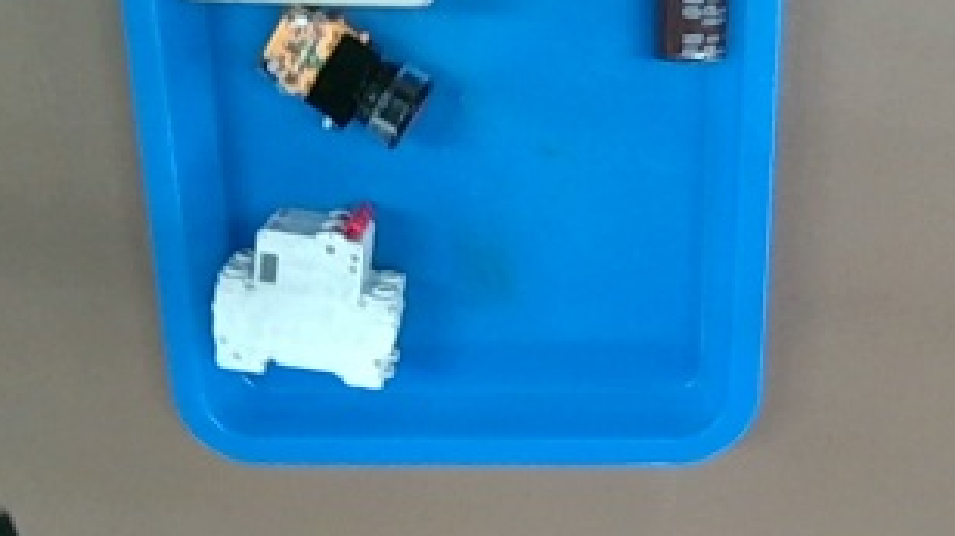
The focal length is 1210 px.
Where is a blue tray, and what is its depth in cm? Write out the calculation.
Location: (572, 199)
Edge pixels: (131, 60), (776, 60)
Size in the image = 776 - 131 = 645 px
Real size ~ 26.1 cm
Distance from the camera = focal length * real size / size in the image = 1210 * 26.1 / 645 = 49.0 cm
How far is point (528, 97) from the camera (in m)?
0.517
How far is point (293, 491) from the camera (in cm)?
59.0
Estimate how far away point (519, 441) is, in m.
0.547
